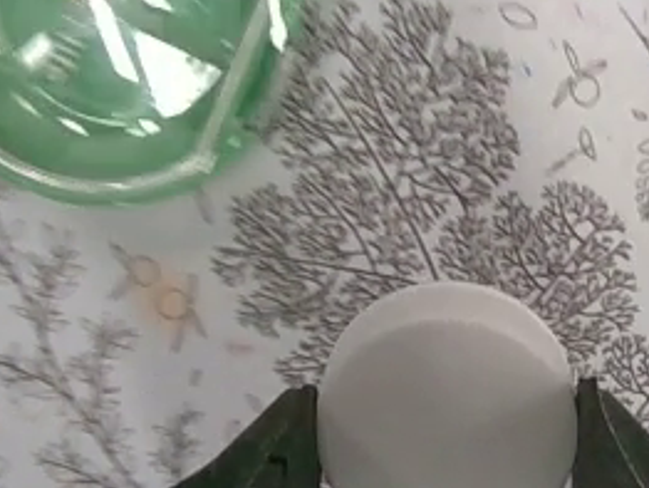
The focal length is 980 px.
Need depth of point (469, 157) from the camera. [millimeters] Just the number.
198

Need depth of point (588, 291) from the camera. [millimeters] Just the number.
201

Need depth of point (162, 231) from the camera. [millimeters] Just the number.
209

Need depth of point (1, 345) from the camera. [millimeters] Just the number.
220

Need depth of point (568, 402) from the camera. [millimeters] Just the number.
136

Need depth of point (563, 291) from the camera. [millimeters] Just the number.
202

